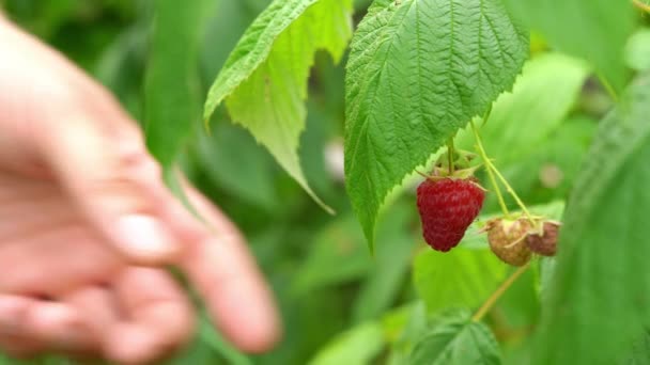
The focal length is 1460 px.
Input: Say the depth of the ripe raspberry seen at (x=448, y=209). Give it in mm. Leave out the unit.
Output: 381
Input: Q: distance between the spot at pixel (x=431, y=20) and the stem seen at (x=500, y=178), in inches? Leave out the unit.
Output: 1.8
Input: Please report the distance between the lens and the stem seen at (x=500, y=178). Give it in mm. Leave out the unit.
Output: 382
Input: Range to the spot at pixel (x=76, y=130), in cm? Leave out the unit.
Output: 46.5
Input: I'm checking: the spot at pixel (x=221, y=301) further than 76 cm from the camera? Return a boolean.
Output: false
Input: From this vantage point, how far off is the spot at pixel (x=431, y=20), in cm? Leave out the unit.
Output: 36.6
